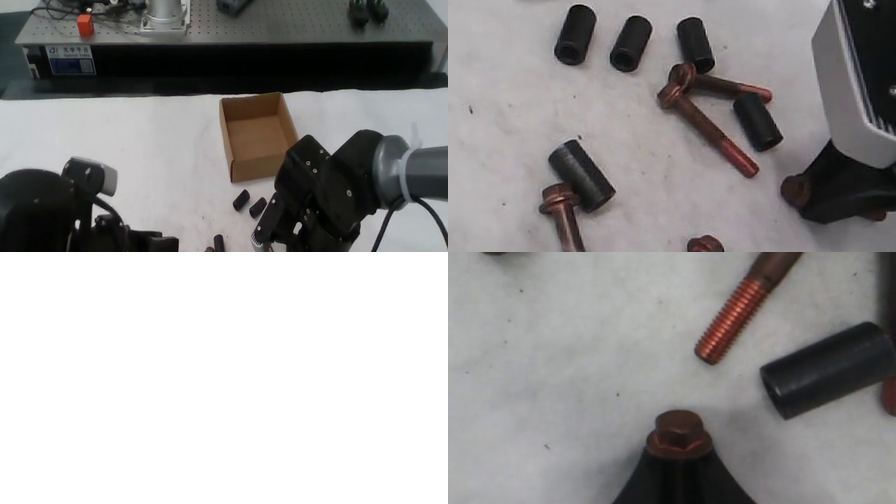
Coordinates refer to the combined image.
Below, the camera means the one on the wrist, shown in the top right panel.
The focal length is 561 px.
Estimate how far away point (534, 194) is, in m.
0.27
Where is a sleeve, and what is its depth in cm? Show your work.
Location: (581, 173)
Edges: (558, 146), (602, 204)
Span in the image = √((602 − 558)² + (204 − 146)²) = 73 px
True span ≈ 3.5 cm
Depth = focal length × true span / span in the image = 561 × 3.5 / 73 = 26.9 cm
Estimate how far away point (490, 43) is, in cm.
30.1
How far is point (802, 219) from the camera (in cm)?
32.5
